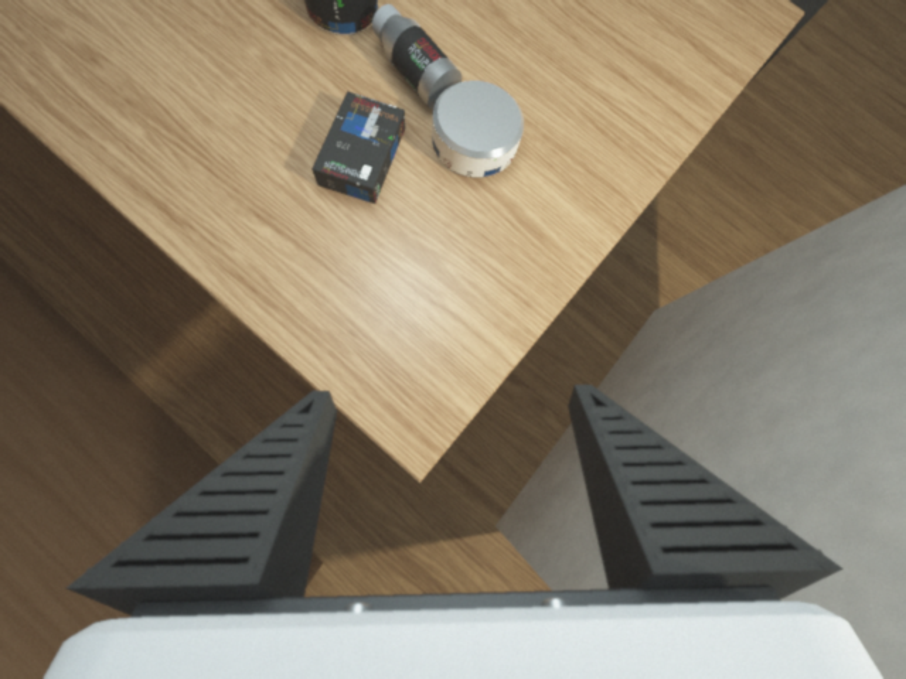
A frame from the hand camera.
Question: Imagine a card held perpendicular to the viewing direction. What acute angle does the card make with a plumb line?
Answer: Approximately 75°.

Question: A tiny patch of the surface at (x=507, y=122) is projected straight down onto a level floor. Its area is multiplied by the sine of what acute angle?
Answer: Approximately 90°.

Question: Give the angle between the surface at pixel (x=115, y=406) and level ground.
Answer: Approximately 90°.

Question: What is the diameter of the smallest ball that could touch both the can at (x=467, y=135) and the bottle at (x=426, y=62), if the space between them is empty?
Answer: Approximately 0.6 centimetres.

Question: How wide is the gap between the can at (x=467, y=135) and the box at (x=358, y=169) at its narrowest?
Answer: Approximately 2.6 centimetres.

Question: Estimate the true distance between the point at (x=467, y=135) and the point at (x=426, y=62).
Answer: Approximately 7.9 centimetres.

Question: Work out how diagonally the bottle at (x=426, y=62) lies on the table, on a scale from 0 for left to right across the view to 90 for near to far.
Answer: Approximately 52°.

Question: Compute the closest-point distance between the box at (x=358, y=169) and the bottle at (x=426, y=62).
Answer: Approximately 2.6 centimetres.

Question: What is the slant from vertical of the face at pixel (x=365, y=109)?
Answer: Approximately 90°.

